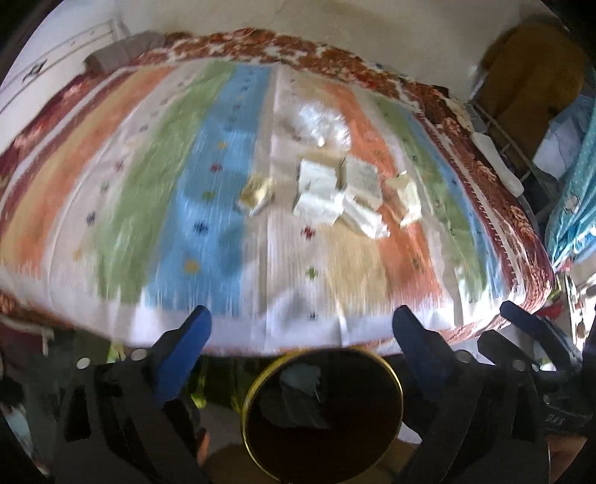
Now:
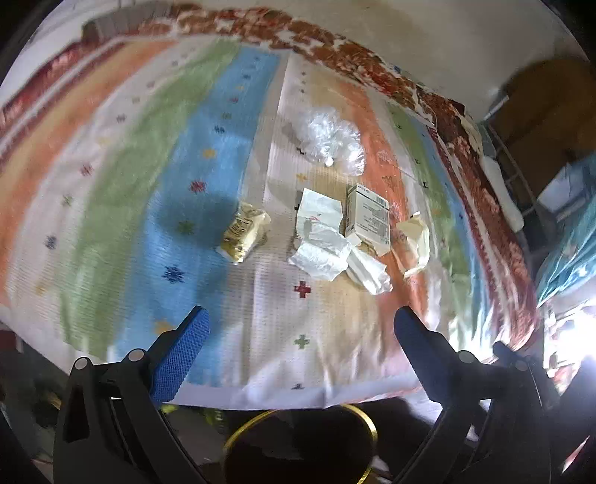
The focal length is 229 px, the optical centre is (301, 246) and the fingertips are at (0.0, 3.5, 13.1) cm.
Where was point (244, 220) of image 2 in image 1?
[255, 183]
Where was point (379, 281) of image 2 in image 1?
[376, 226]
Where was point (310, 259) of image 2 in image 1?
[311, 205]
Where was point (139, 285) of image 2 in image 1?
[172, 238]
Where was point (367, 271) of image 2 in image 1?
[362, 216]
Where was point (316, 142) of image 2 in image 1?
[307, 126]
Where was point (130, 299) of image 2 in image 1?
[164, 248]
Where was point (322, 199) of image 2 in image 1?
[318, 168]
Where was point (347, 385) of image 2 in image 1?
[360, 318]
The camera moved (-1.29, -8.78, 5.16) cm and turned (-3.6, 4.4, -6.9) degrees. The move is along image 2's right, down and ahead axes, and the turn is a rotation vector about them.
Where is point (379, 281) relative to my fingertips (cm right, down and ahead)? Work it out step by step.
Same point in image 1: (376, 226)
Lens distortion: small
Corrected for the turn = (376, 226) rotated by (3.6, -4.4, 6.9) degrees = (360, 220)
Shift in y = 220 - 281 = -61 px
Pixels from centre = 220 - 246 = -26 px
Depth = (focal length * move down - pixels from centre * move ahead) / shift = (229 * (-8.78) - (-26) * 5.16) / (-61) = (-2010.62 - (-134.16)) / (-61) = -1876.46 / (-61) = 30.8 cm
Right of the camera: about 11.0 cm
Down from the camera: about 4.9 cm
Offset = (right, down, depth) - fingertips = (11.0, 4.9, 30.8) - (0.0, 3.5, 13.1) = (11.0, 1.4, 17.7) cm
Between the fingers? no
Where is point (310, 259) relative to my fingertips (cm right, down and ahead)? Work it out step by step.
Same point in image 1: (311, 205)
Lens distortion: small
Corrected for the turn = (311, 205) rotated by (3.6, -4.4, 6.9) degrees = (299, 191)
Shift in y = 191 - 259 = -68 px
Pixels from centre = 191 - 246 = -55 px
Depth = (focal length * move down - pixels from centre * move ahead) / shift = (229 * (-8.78) - (-55) * 5.16) / (-68) = (-2010.62 - (-283.8)) / (-68) = -1726.82 / (-68) = 25.4 cm
Right of the camera = (x - centre x) * depth / focal length = (310 - 301) * 25.4 / 229 = 1.0 cm
Down from the camera = (y - centre y) * depth / focal length = (259 - 246) * 25.4 / 229 = 1.4 cm
Offset = (right, down, depth) - fingertips = (1.0, 1.4, 25.4) - (0.0, 3.5, 13.1) = (1.0, -2.1, 12.3) cm
Between the fingers? no
